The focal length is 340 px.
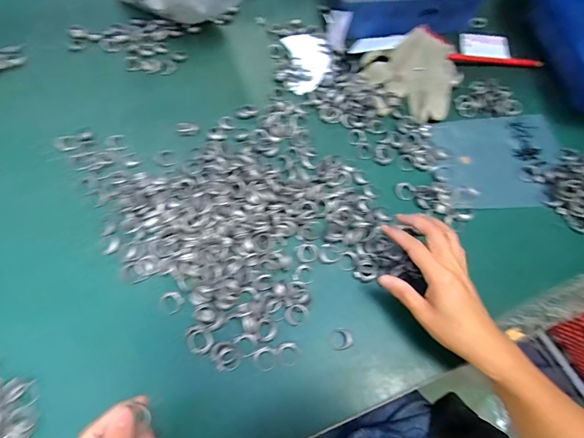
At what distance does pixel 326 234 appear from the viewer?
15.97 inches

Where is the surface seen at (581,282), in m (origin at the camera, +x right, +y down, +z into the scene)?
(0.338, 0.074, 0.396)

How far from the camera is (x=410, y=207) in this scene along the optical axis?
432mm

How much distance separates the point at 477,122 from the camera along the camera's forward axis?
0.492 m

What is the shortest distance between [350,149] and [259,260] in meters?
0.206

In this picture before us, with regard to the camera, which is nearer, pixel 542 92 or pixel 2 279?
pixel 2 279

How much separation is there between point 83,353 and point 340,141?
1.325ft

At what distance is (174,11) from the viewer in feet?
1.810

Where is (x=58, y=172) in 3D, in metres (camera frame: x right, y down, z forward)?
(-0.300, -0.060, 0.436)

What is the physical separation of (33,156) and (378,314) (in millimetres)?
483

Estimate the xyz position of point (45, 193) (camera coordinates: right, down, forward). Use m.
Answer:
(-0.311, -0.032, 0.428)

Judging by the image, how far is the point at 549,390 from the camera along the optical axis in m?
0.310

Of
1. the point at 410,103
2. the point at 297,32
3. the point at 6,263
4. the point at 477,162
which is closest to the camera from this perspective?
the point at 6,263

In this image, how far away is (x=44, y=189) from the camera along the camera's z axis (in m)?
0.429

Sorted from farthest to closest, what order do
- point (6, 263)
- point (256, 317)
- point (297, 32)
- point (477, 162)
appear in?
1. point (297, 32)
2. point (477, 162)
3. point (6, 263)
4. point (256, 317)

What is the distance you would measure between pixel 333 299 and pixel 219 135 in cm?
26.7

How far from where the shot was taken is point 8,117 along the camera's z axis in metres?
0.480

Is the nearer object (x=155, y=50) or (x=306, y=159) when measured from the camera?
(x=306, y=159)

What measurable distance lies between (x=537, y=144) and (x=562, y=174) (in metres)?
0.061

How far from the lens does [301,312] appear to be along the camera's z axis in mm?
360

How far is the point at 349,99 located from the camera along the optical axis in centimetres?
49.8

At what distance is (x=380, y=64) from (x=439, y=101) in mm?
109

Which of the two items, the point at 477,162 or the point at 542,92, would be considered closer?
the point at 477,162
